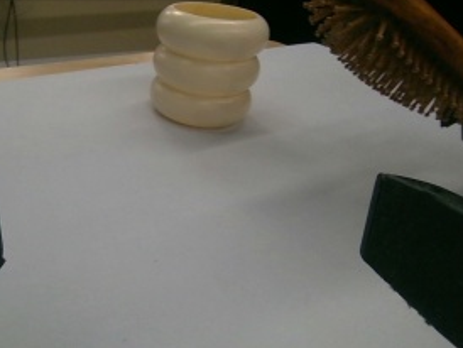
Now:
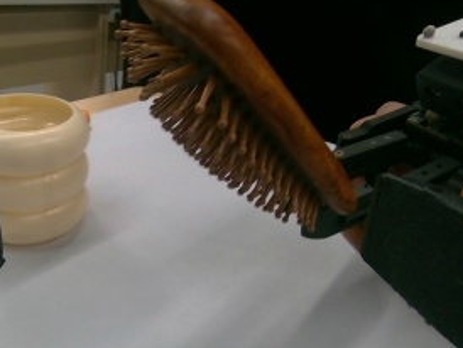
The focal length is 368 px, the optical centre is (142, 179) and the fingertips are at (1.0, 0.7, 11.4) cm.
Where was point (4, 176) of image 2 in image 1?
[192, 58]
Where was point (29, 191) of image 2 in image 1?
[213, 75]
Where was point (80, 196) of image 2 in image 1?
[246, 97]
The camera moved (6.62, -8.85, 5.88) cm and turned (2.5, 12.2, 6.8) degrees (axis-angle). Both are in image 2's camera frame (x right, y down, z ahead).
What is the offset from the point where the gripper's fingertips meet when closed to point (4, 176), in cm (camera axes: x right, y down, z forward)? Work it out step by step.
Match in image 1: (192, 58)
Lens distortion: small
Corrected for the turn = (192, 58) rotated by (-2.5, -12.2, -6.8) degrees = (100, 75)
Parallax in y = 75 − 176 = -101 px
Pixels from centre = 75 − 179 = -104 px
Depth = (focal length × move down − pixels from centre × move ahead) ÷ parallax = (368 × (-8.85) − (-104) × 5.88) ÷ (-101) = (-3256.8 − (-611.52)) ÷ (-101) = -2645.28 ÷ (-101) = 26.2 cm
Right of the camera = (x − centre x) × depth ÷ focal length = (4 − 142) × 26.2 ÷ 368 = -9.8 cm
Down from the camera = (y − centre y) × depth ÷ focal length = (176 − 179) × 26.2 ÷ 368 = -0.2 cm
From the fingertips = (right, down, depth) − fingertips = (-9.8, -0.2, 26.2) − (1.0, 0.7, 11.4) = (-10.8, -0.9, 14.8) cm
Between the fingers? no
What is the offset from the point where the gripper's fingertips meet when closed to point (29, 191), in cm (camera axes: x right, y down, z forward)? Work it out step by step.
Match in image 1: (213, 75)
Lens distortion: small
Corrected for the turn = (213, 75) rotated by (-2.5, -12.2, -6.8) degrees = (122, 91)
Parallax in y = 91 − 191 = -100 px
Pixels from centre = 91 − 179 = -88 px
Depth = (focal length × move down − pixels from centre × move ahead) ÷ parallax = (368 × (-8.85) − (-88) × 5.88) ÷ (-100) = (-3256.8 − (-517.44)) ÷ (-100) = -2739.36 ÷ (-100) = 27.4 cm
Right of the camera = (x − centre x) × depth ÷ focal length = (29 − 142) × 27.4 ÷ 368 = -8.4 cm
Down from the camera = (y − centre y) × depth ÷ focal length = (191 − 179) × 27.4 ÷ 368 = 0.9 cm
From the fingertips = (right, down, depth) − fingertips = (-8.4, 0.9, 27.4) − (1.0, 0.7, 11.4) = (-9.4, 0.2, 16.0) cm
Between the fingers? no
